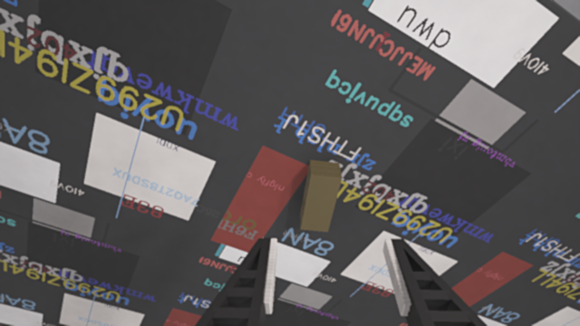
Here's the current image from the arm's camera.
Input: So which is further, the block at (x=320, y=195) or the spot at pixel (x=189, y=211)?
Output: The spot at pixel (x=189, y=211).
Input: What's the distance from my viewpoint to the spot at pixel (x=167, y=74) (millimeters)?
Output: 305 mm.
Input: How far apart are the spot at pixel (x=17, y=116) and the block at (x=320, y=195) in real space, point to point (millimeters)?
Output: 340 mm.
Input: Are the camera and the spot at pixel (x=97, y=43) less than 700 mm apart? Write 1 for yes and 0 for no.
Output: 1
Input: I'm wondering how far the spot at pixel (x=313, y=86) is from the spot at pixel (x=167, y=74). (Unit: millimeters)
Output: 144 mm.
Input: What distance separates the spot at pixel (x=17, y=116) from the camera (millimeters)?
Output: 334 mm.
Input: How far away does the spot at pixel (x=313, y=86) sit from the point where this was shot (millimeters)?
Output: 309 mm.
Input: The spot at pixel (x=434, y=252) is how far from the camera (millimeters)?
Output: 446 mm.
